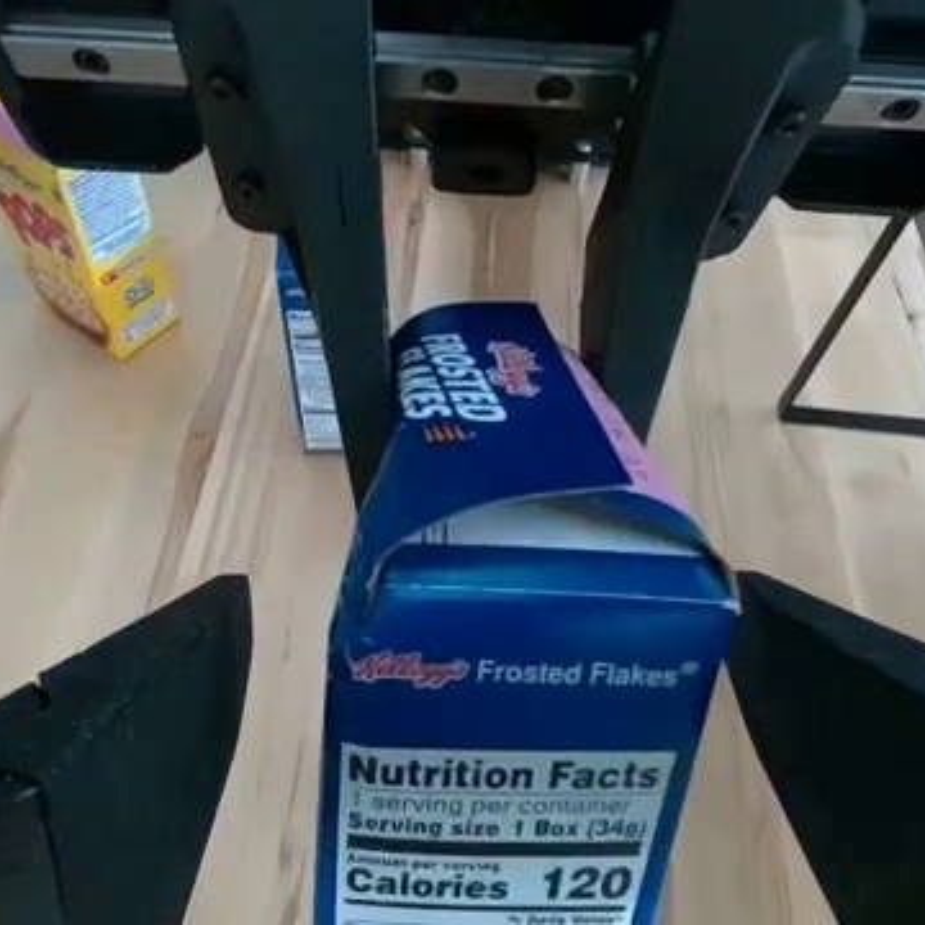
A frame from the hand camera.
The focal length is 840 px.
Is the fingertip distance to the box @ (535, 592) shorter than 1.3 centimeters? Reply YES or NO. NO
